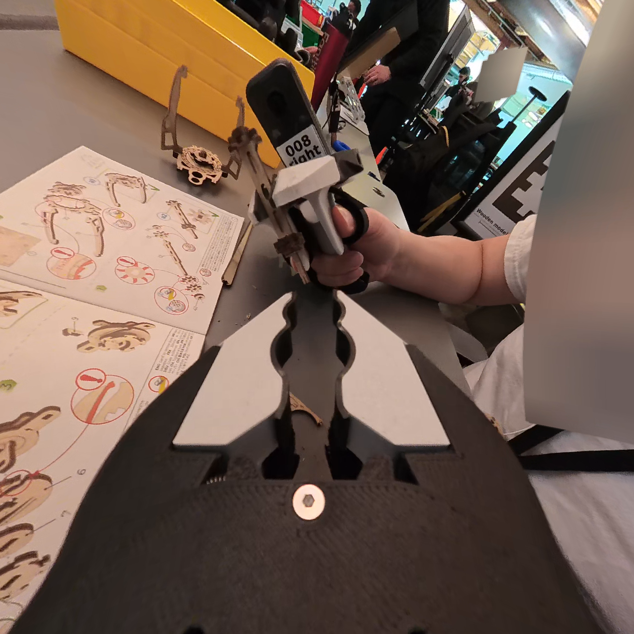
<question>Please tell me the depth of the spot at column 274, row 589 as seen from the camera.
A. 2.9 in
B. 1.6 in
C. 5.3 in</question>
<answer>B</answer>
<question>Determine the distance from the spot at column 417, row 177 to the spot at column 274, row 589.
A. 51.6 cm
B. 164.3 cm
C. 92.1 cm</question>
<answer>B</answer>
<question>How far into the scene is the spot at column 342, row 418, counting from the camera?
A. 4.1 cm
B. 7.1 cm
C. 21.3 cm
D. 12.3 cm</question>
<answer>B</answer>
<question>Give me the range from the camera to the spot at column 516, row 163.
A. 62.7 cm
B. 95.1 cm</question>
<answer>A</answer>
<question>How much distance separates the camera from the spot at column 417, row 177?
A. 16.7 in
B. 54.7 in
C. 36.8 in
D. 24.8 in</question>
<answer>B</answer>
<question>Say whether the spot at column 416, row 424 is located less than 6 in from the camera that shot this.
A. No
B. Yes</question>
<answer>B</answer>
